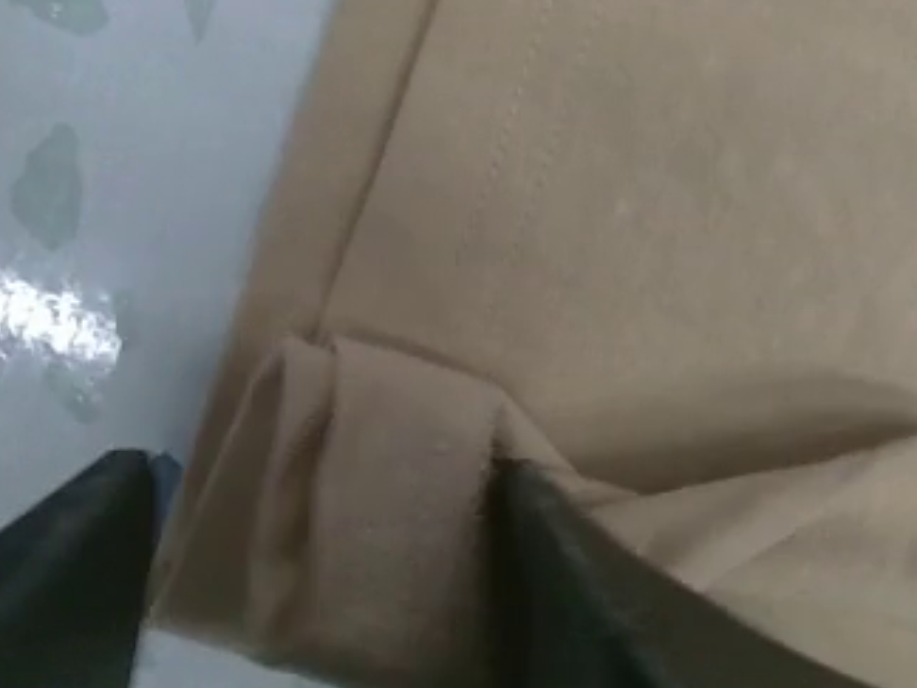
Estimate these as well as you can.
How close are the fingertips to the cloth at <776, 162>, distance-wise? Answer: I'd put it at 7.8 centimeters.
